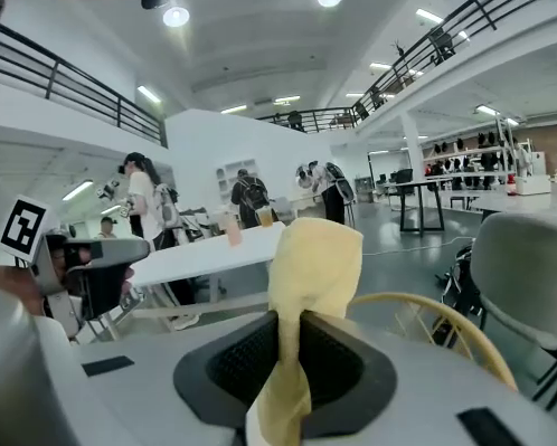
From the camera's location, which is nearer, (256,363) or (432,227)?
(256,363)

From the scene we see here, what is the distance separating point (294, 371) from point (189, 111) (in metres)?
4.901

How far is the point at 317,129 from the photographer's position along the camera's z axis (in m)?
5.539

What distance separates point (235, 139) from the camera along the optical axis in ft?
12.114

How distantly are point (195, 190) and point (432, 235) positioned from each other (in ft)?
14.974

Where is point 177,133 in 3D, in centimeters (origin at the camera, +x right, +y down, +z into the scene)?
(-242.3, -211.5, 344.6)

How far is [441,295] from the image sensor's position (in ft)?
2.890

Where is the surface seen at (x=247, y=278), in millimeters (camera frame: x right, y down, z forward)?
(-399, 715, 2091)

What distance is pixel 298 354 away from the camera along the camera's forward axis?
9.3cm

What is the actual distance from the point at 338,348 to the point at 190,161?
432.5 cm

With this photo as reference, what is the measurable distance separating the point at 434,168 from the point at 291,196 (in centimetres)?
372.6

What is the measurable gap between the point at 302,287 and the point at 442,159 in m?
4.962

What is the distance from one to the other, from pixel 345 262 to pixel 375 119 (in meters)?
5.906

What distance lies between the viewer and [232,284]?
2.032m

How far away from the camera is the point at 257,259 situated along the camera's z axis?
0.481m

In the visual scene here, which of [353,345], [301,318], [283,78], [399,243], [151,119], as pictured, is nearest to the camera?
[353,345]

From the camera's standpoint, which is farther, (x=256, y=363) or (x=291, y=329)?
(x=291, y=329)

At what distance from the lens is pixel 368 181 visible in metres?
5.737

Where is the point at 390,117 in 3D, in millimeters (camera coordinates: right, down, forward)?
(2997, -2884, 3575)

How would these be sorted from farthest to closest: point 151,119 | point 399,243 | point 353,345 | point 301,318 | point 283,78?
point 283,78 > point 151,119 > point 399,243 > point 301,318 > point 353,345

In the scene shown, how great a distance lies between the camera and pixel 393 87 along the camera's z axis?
3311 millimetres

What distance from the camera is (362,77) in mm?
4268

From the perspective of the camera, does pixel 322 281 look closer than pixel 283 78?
Yes
